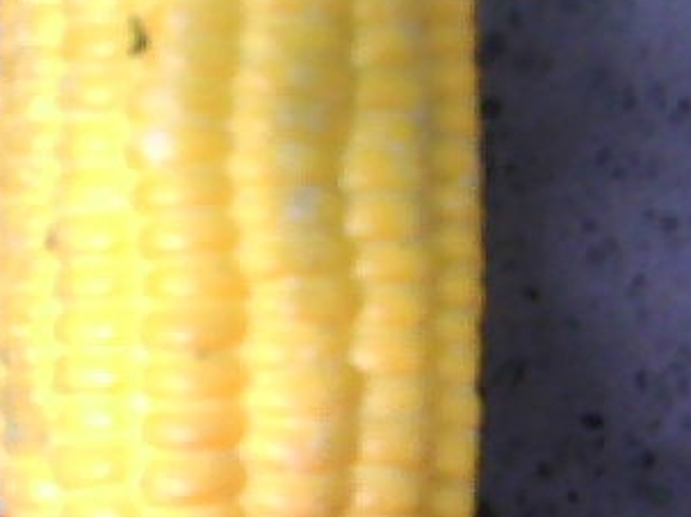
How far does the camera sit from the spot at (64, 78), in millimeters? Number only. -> 88
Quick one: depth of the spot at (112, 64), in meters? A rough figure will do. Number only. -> 0.09
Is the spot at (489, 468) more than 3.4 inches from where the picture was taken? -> Yes
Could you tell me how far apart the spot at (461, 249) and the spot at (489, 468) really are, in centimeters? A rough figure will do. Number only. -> 5
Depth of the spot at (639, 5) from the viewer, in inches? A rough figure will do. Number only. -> 6
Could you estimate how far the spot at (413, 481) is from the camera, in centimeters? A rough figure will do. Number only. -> 9
